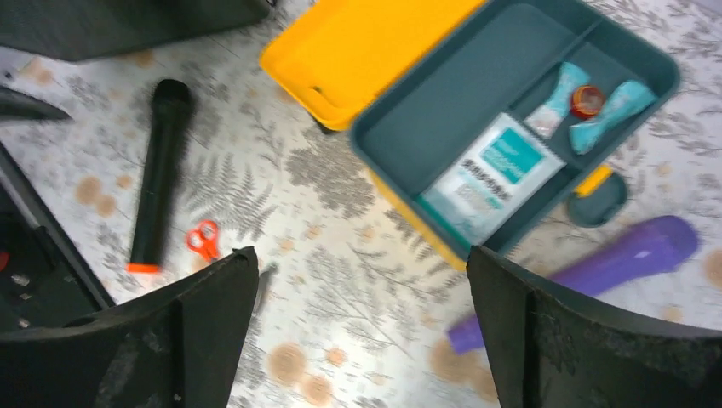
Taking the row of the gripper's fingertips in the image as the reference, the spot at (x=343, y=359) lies below it.
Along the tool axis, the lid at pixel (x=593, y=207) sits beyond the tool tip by 8.9 centimetres.
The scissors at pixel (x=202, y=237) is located 34.8 centimetres from the end effector's fingertips.
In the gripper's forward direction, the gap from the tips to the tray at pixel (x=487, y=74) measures 20.6 centimetres.
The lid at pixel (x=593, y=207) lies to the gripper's right.
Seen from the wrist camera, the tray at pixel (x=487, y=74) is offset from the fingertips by 10.5 centimetres to the right.
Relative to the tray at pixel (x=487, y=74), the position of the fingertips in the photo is lower.
